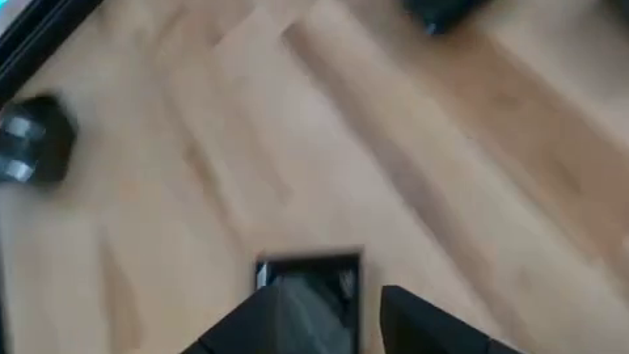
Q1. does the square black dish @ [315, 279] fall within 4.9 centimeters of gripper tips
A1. No

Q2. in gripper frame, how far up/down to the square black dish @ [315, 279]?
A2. Down by 4.8 centimeters

